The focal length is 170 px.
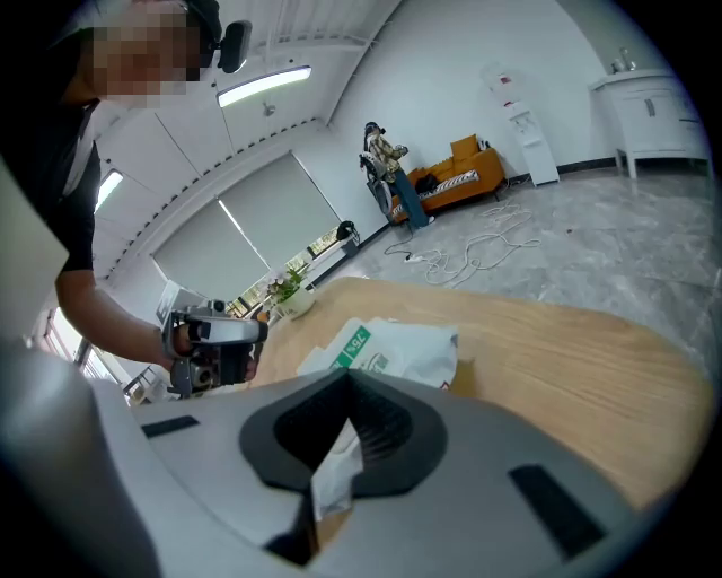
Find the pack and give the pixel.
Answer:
(389,344)

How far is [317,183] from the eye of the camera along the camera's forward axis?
312.3 centimetres

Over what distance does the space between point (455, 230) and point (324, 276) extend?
95.84 inches

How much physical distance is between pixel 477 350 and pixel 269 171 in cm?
393.3

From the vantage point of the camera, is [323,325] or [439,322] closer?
[439,322]

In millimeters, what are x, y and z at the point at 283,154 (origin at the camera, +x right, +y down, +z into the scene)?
(-1328, -2694, 2760)

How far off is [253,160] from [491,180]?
12.239 feet

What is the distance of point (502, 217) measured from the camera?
3.572 feet

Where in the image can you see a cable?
(474, 254)

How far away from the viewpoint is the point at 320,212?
3.263 metres

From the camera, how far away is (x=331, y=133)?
9.686 ft

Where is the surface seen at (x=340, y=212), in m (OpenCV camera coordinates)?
(-0.208, -1.579, 3.373)

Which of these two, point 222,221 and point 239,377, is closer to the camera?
point 239,377

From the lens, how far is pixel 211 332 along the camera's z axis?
16.2cm

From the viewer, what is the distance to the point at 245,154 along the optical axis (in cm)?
232.2

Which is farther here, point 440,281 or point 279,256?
point 279,256

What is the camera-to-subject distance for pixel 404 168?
8.493 ft

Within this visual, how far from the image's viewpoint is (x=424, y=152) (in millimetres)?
2089

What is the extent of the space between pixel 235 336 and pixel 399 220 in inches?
119.71
